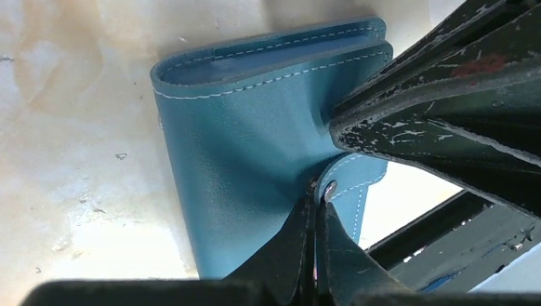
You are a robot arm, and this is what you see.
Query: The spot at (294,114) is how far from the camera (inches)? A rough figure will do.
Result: Roughly 5 inches.
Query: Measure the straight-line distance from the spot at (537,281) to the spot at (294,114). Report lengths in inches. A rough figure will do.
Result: 18 inches
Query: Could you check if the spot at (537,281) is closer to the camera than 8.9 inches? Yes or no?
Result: No.
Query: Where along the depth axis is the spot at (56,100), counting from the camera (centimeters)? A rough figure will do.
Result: About 11 centimeters from the camera.
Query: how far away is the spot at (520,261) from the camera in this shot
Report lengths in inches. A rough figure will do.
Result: Maybe 14 inches.
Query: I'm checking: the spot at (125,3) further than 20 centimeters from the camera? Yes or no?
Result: No.
